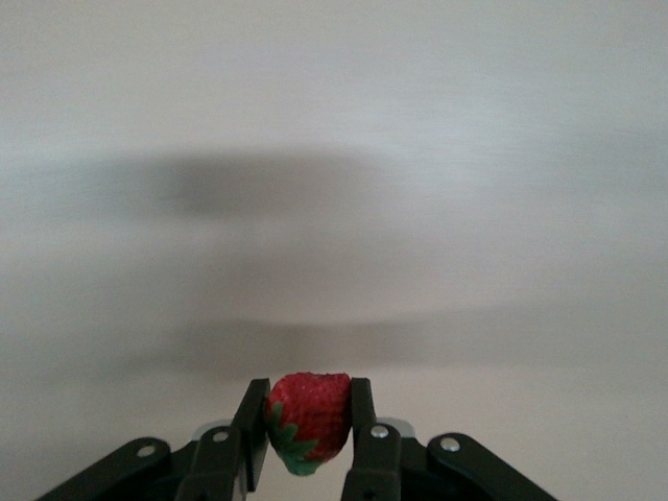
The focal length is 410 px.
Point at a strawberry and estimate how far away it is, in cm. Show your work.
Pixel: (307, 402)
Edge pixels: (307, 373), (307, 474)
Size in the image = 474 - 373 = 101 px
True size: about 3.2 cm
Distance = focal length * true size / size in the image = 410 * 3.2 / 101 = 13.0 cm
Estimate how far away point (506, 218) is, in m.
0.204
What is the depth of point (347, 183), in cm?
20.0
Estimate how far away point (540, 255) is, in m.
0.208
